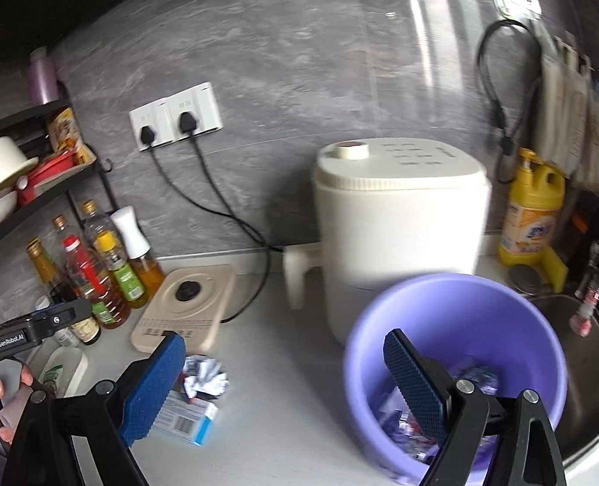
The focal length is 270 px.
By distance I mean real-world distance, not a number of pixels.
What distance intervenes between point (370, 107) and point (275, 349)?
41.2 cm

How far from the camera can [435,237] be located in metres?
0.236

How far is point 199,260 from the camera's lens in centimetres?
56.0

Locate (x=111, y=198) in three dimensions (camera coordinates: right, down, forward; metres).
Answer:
(-0.407, -0.104, 0.475)

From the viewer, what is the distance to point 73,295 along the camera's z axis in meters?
0.389

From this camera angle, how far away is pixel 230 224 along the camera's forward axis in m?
0.517

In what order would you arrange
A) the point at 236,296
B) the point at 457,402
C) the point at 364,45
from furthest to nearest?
the point at 236,296 > the point at 364,45 > the point at 457,402

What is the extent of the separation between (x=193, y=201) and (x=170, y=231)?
0.103m

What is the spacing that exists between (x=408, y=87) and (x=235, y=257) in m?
0.463

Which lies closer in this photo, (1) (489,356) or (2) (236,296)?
(1) (489,356)

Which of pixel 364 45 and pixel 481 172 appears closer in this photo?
pixel 481 172

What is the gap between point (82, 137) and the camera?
1.342 ft

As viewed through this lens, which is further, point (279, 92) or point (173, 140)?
point (173, 140)

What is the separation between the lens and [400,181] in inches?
8.56

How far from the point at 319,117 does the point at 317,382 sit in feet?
1.311

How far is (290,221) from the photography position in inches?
19.91

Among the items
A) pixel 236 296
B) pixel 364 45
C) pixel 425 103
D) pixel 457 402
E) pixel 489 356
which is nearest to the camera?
pixel 457 402

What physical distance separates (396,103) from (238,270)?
44.7 centimetres

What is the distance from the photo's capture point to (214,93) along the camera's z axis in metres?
0.381

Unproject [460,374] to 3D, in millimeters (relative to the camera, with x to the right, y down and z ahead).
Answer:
(180, 141, 229)

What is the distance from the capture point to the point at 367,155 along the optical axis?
0.286 m

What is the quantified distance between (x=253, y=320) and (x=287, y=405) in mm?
175

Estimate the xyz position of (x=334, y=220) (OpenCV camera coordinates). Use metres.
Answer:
(0.034, -0.022, 0.263)
